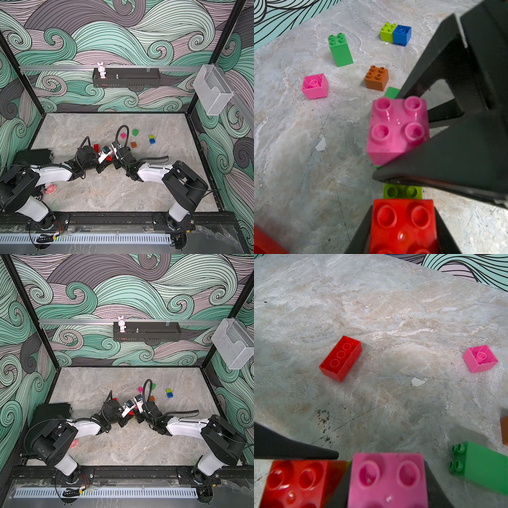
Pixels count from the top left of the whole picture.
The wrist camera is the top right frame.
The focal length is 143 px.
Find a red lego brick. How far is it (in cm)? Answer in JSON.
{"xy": [403, 226], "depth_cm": 6.9}
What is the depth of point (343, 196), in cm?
16.8
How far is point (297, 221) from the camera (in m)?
0.157
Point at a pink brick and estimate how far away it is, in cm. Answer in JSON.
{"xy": [397, 130], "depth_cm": 7.2}
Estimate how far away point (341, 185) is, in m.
0.175
